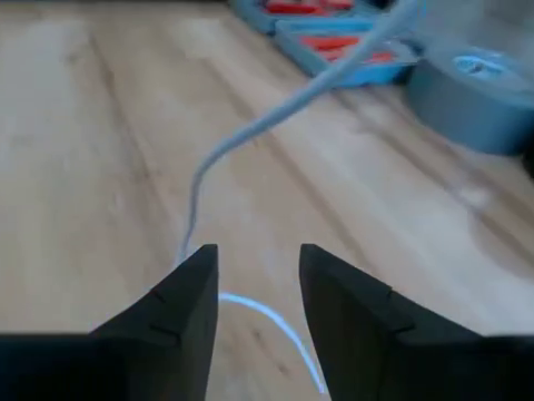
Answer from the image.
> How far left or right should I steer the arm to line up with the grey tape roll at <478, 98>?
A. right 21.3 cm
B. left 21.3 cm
A
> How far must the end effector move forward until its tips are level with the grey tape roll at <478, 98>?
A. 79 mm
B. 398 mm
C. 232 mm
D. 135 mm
C
